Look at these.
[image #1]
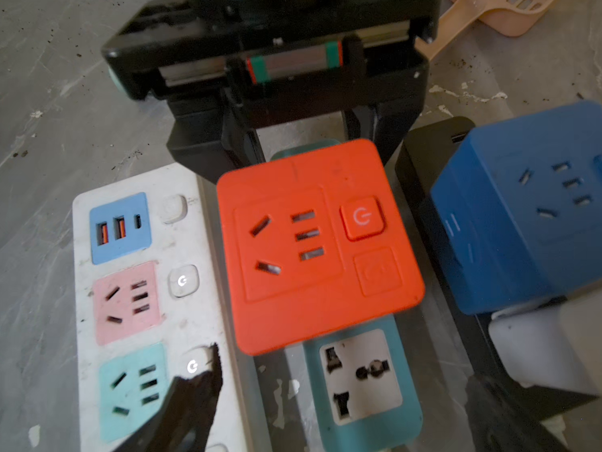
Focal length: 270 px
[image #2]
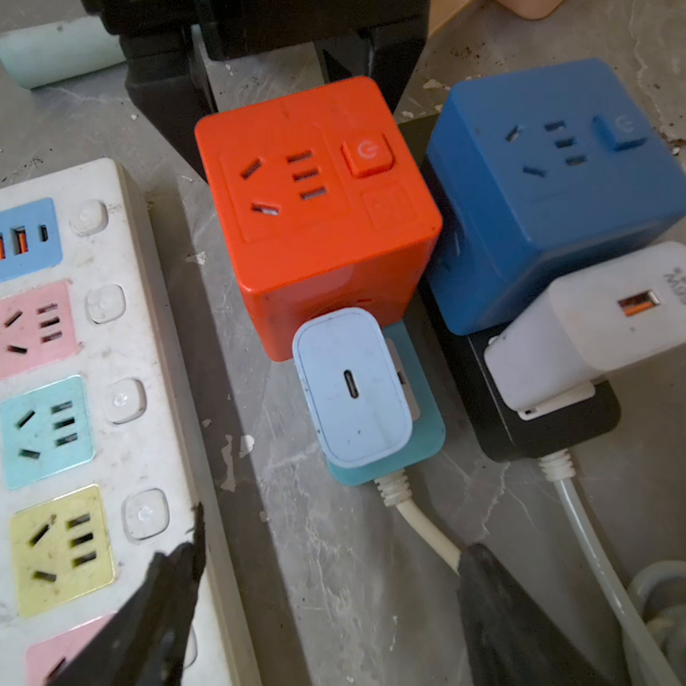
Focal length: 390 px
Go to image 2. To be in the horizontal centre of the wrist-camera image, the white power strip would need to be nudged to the right.
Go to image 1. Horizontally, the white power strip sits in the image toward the left.
